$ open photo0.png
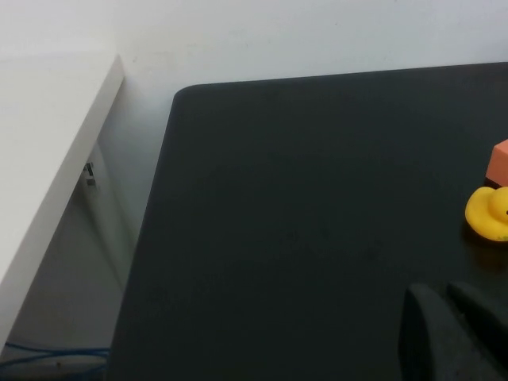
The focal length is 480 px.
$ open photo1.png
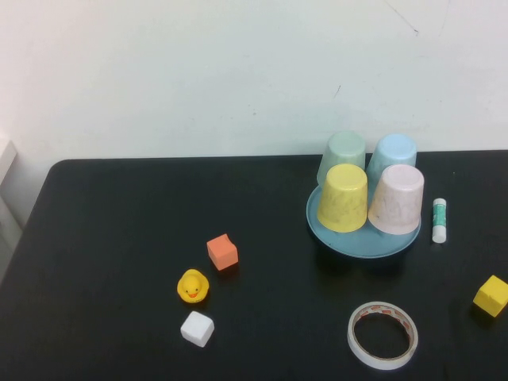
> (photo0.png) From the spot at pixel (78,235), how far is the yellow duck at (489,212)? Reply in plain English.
About 78.8cm apart.
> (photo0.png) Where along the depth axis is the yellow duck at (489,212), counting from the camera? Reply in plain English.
Somewhere near 43.0cm.
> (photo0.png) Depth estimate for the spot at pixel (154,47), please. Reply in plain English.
That's 69.8cm.
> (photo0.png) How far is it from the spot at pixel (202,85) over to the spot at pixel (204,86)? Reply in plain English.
Around 0.8cm.
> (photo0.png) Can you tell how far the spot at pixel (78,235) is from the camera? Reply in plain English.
Close to 97.8cm.
